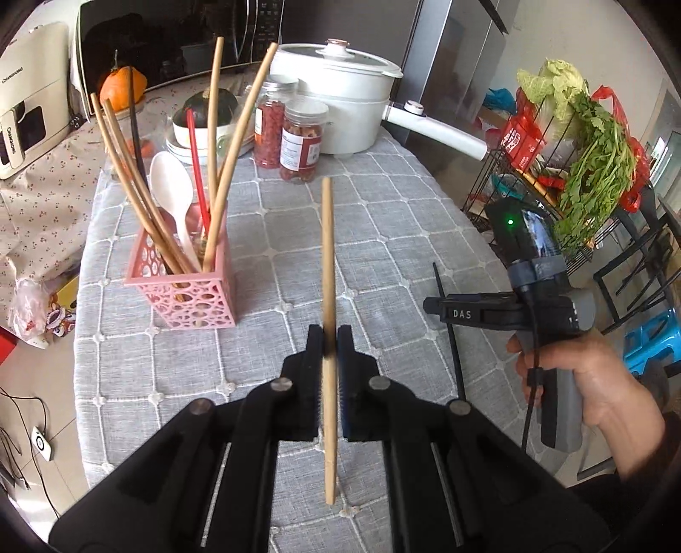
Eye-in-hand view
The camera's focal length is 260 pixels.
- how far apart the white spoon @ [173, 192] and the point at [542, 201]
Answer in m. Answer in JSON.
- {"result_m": 0.544}
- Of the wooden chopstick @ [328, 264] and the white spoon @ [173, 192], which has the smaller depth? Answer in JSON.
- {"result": "wooden chopstick"}
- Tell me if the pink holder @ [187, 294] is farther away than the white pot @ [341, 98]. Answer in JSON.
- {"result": false}
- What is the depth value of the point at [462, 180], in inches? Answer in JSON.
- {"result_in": 44.7}
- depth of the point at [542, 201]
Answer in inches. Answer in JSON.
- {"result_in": 13.7}
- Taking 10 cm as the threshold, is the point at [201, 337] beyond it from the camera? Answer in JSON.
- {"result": true}
